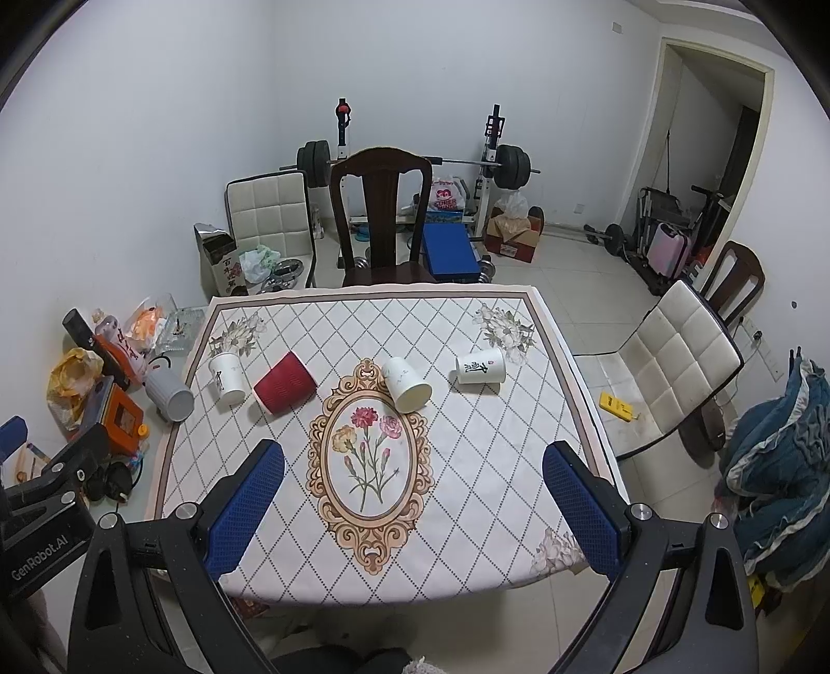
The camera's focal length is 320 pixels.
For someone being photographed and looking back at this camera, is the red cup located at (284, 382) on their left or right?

right

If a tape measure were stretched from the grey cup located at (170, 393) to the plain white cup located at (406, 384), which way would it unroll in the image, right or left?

right

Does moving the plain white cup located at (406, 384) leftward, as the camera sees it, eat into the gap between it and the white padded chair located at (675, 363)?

no

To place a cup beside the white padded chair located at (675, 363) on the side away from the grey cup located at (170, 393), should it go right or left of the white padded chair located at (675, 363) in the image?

right

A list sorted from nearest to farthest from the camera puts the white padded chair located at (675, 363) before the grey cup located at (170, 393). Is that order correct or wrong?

wrong

